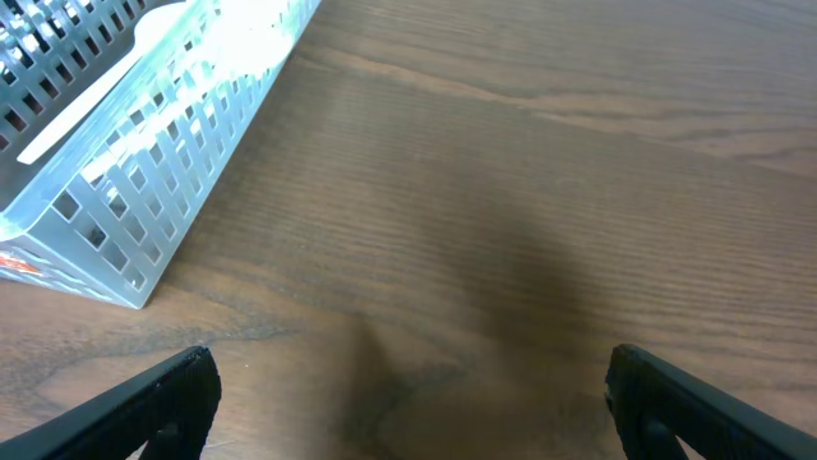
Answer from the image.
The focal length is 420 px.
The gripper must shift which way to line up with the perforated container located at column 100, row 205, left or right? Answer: left
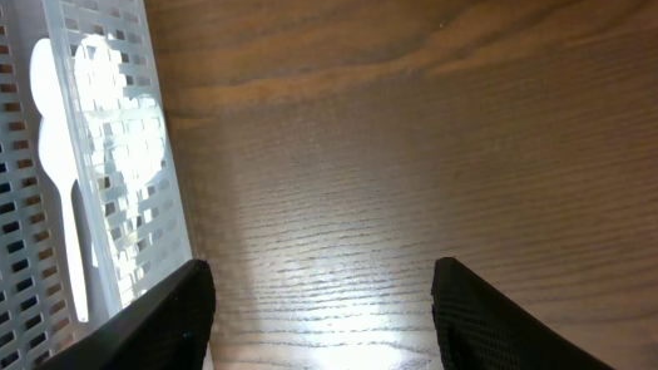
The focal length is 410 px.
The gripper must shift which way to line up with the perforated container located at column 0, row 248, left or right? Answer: left
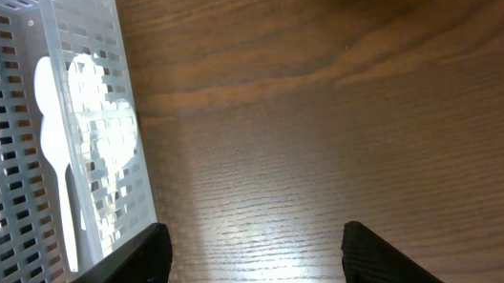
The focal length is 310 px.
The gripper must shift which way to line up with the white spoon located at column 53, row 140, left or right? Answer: left
